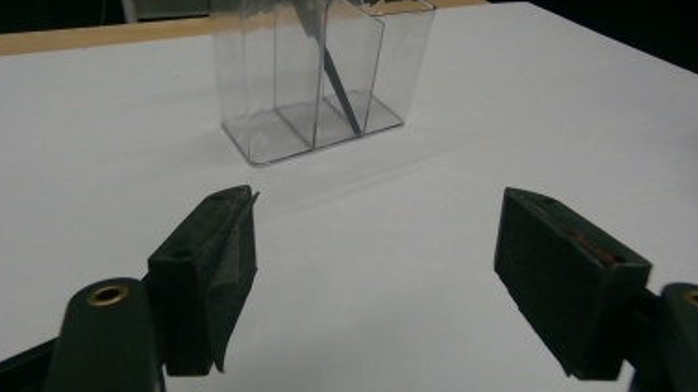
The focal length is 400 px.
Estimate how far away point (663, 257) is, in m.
0.233
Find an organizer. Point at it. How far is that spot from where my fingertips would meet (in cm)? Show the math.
Where the fingertips would meet: pixel (371, 222), depth ≈ 11.4 cm
Organizer: pixel (321, 34), depth ≈ 21.4 cm
Forward = object depth - fingertip depth = 21.4 - 11.4 = 10.0 cm
Right of the fingertips ≈ -1.8 cm
Down from the fingertips ≈ -9.4 cm
Distance = sqrt(forward^2 + right^2 + down^2) = sqrt(10.0^2 + (-1.8)^2 + (-9.4)^2) = 13.8 cm
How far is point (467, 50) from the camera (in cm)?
44.2
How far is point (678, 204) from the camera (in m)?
0.276
